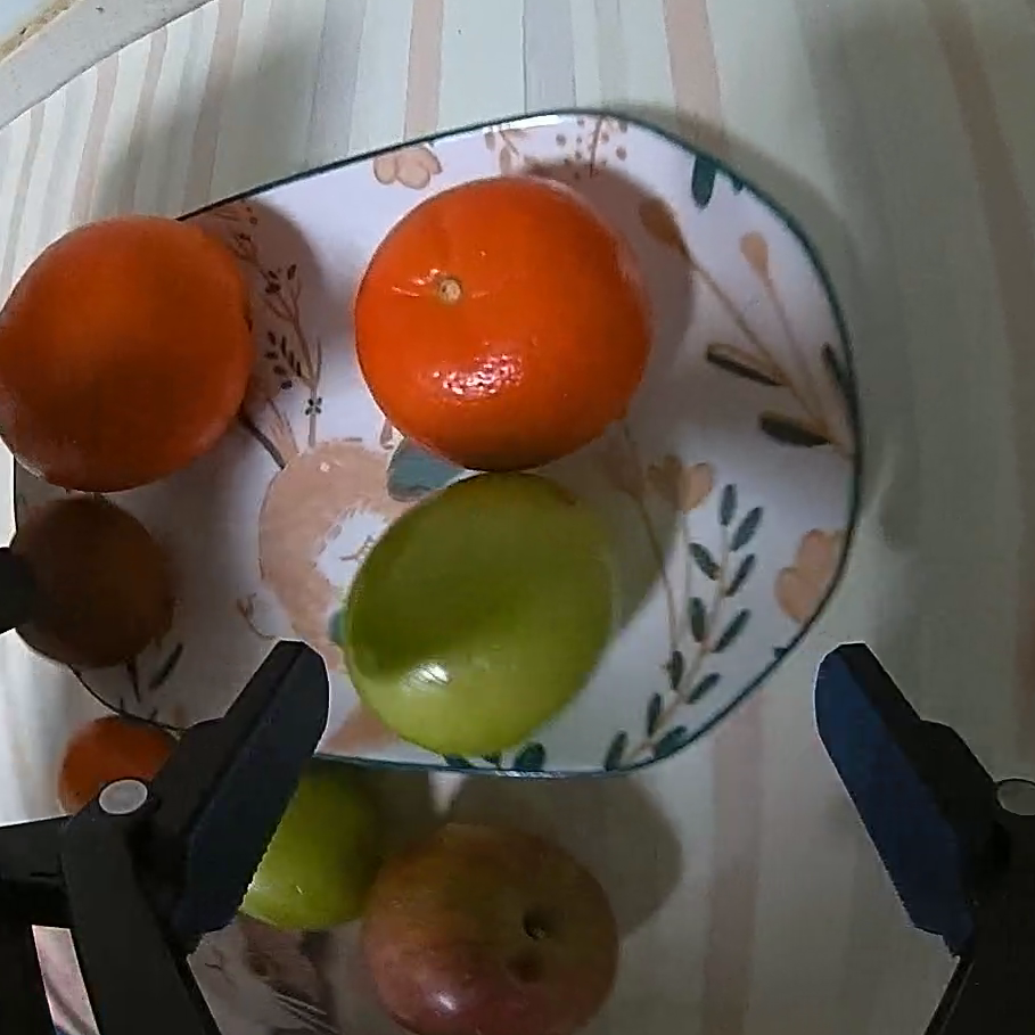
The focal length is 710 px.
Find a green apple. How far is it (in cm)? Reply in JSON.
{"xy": [482, 612], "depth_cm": 12.5}
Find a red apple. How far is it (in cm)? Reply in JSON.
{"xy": [489, 934], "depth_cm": 12.5}
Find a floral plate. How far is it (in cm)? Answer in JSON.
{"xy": [793, 327], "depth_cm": 14.4}
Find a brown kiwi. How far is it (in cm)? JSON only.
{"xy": [99, 582], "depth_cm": 16.7}
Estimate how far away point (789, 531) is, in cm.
14.5
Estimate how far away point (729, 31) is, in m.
0.172
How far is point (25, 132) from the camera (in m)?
0.260
